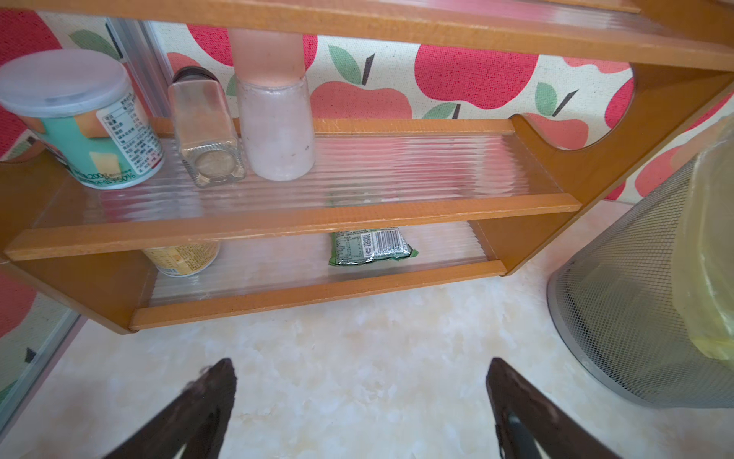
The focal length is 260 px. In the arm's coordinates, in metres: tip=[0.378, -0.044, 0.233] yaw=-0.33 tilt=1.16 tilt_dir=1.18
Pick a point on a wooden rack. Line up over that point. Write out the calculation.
Wooden rack: at (103, 274)
Where the gripper would land: (331, 421)
Error right in the picture ≈ -0.222 m
Error up in the picture ≈ 0.095 m
Picture right, in the arm's axes = (cos(yaw), sin(yaw)) = (cos(-0.33), sin(-0.33)) = (0.946, -0.324)
Picture up, in the arm's axes = (-sin(yaw), cos(yaw)) = (0.324, 0.946)
Move = error right * picture right + error up * picture up = -0.222 * (0.946, -0.324) + 0.095 * (0.324, 0.946) = (-0.179, 0.162) m
New position = tip + move = (0.378, -0.044) + (-0.179, 0.162) = (0.199, 0.118) m
Length of the move = sqrt((-0.179)^2 + 0.162^2) = 0.241 m
Lined up before moving (within 0.02 m)? 0.241 >= 0.02, so no
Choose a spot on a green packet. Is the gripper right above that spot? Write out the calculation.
Green packet: at (358, 247)
Where the gripper would land: (331, 421)
Error right in the picture ≈ 0.020 m
Error up in the picture ≈ 0.177 m
Picture right, in the arm's axes = (cos(yaw), sin(yaw)) = (cos(-0.33), sin(-0.33)) = (0.946, -0.324)
Picture up, in the arm's axes = (-sin(yaw), cos(yaw)) = (0.324, 0.946)
Move = error right * picture right + error up * picture up = 0.020 * (0.946, -0.324) + 0.177 * (0.324, 0.946) = (0.076, 0.161) m
New position = tip + move = (0.378, -0.044) + (0.076, 0.161) = (0.454, 0.117) m
Length of the move = sqrt(0.076^2 + 0.161^2) = 0.178 m
Lined up (within 0.02 m)? 0.178 >= 0.02, so no
